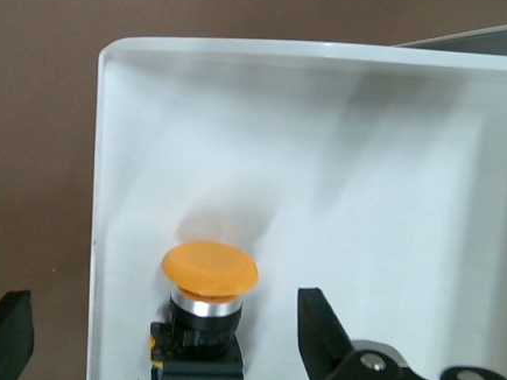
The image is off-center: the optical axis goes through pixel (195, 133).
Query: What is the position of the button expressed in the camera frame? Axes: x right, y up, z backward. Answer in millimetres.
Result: [5, -54, -175]
